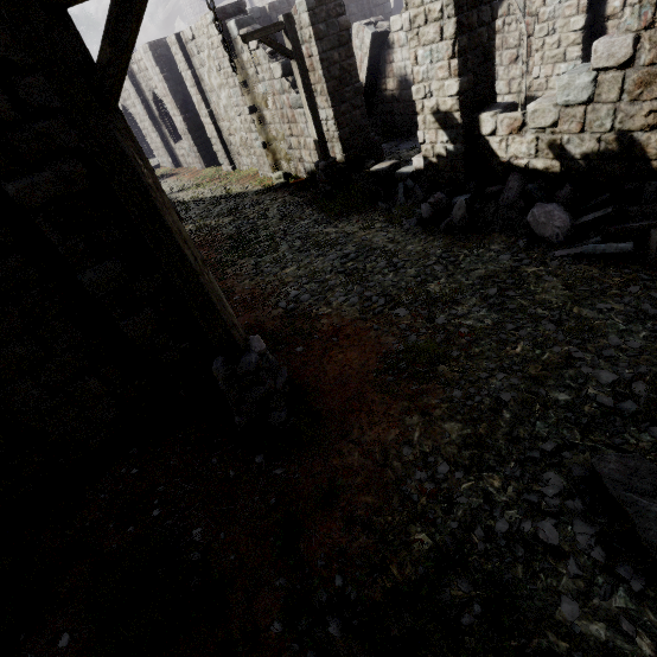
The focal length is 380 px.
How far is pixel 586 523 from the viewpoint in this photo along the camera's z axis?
332 centimetres

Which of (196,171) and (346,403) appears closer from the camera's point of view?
(346,403)

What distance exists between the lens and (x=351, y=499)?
4098mm

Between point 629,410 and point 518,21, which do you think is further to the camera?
point 518,21

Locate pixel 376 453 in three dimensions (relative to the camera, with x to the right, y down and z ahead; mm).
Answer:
(571, 1481, 4470)

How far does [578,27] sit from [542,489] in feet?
39.4

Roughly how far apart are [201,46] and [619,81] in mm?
16124

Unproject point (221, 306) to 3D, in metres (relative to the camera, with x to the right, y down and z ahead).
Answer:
(-1.20, -0.24, 4.26)

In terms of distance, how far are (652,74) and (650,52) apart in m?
0.30

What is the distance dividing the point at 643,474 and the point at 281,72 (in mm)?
14426

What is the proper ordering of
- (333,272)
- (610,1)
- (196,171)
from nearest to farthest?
(333,272) < (610,1) < (196,171)

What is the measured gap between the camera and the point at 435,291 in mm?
6541

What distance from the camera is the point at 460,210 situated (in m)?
8.32

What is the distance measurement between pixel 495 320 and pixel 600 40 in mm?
4859

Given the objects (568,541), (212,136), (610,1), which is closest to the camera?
(568,541)

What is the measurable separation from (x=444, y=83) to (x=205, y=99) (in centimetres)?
1435

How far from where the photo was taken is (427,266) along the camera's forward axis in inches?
298

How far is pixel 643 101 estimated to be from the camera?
19.9 feet

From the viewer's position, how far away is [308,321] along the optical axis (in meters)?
7.08

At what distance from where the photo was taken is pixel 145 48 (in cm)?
1964

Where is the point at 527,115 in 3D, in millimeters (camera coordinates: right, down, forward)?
(3979, -4258, 7558)

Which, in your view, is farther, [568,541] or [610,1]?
[610,1]

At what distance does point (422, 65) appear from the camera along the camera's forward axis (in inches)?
329
